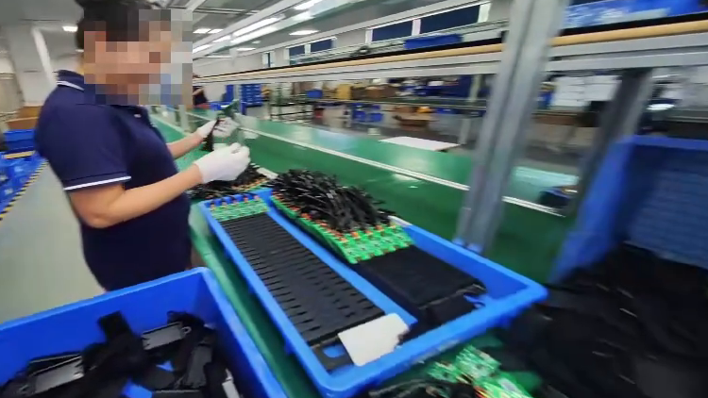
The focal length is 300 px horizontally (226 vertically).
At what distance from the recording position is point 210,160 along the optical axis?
51.5 cm

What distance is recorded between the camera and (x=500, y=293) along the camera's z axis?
616mm

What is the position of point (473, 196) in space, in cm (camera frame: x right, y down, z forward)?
(18.3, -1.3, 60.5)

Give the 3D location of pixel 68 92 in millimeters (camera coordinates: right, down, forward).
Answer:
(-464, -226, 347)

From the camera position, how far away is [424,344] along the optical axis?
1.462 ft

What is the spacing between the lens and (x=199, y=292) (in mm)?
563

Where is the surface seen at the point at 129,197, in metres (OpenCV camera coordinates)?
(-0.373, 0.010, 0.434)

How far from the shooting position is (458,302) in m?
0.579

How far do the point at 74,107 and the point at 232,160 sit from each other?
30.8cm

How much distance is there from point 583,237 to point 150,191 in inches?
27.04

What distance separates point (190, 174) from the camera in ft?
1.631

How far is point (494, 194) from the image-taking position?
58.6cm

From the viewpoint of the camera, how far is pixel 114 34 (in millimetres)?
372

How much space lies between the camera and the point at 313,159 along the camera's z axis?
58.61 inches

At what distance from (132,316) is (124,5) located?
0.756m
